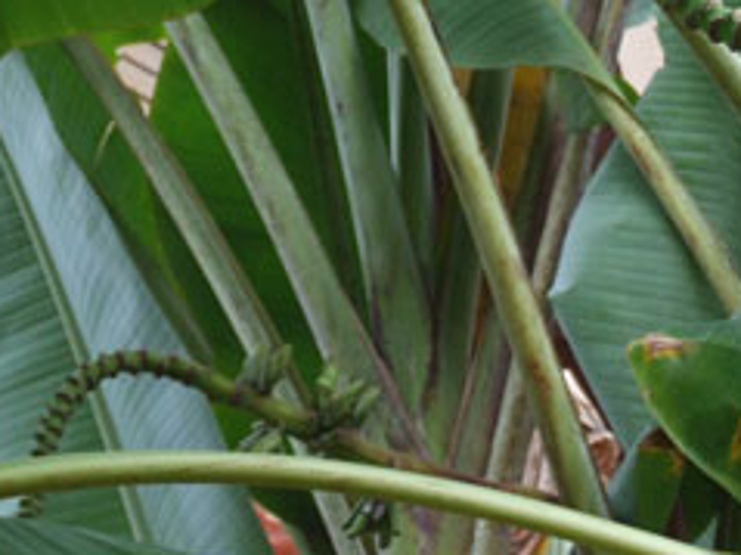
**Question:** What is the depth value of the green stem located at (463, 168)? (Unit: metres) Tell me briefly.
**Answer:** Depth: 2.30 meters.

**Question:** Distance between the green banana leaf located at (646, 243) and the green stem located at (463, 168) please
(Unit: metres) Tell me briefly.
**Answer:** The distance is about 0.23 meters.

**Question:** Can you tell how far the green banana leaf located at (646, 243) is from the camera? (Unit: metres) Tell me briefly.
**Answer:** Depth: 2.43 meters.

